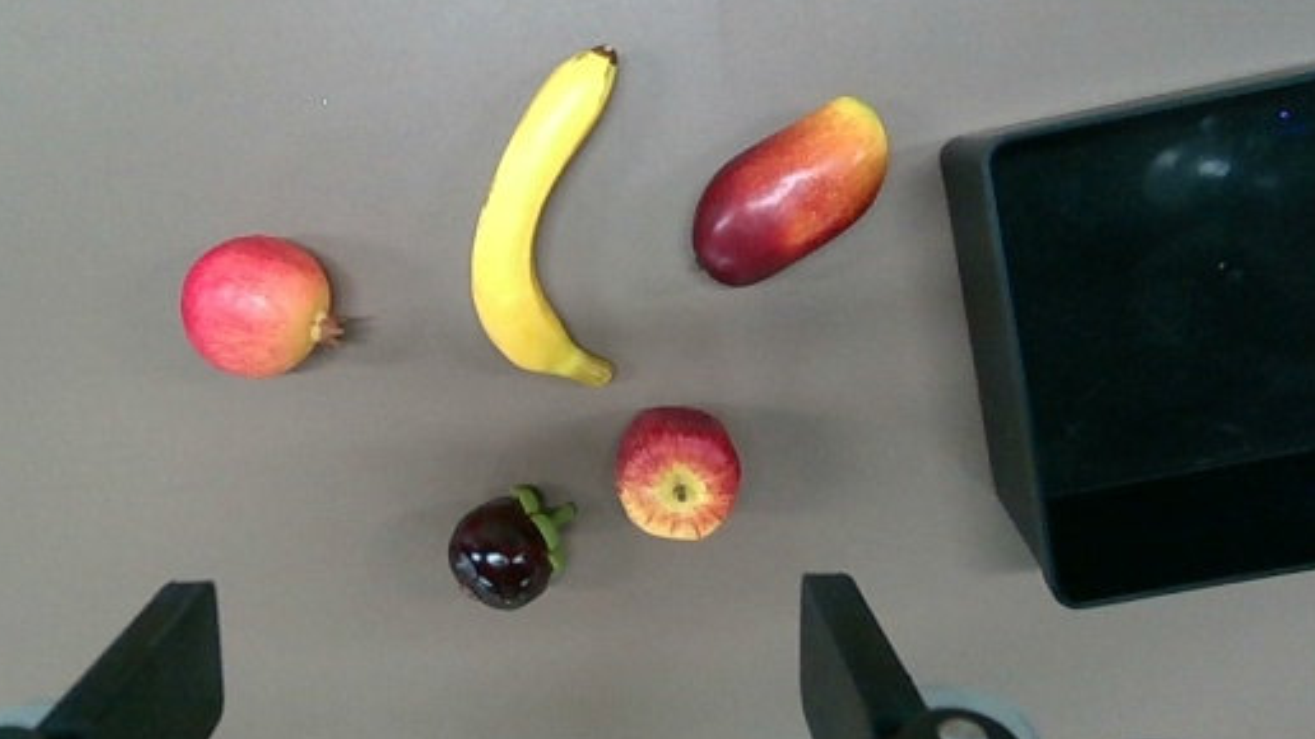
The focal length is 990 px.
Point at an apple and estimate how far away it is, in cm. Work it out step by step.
Position in the image: (674, 475)
Edges: (677, 408), (677, 538)
Apparent span = 538 − 408 = 130 px
Physical span ≈ 6.8 cm
Depth = focal length × physical span ÷ apparent span = 990 × 6.8 ÷ 130 = 51.8 cm
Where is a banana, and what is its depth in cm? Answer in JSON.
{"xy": [508, 225], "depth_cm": 53.5}
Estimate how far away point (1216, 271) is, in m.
0.55
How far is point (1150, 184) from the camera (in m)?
0.55
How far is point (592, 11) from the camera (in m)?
0.55
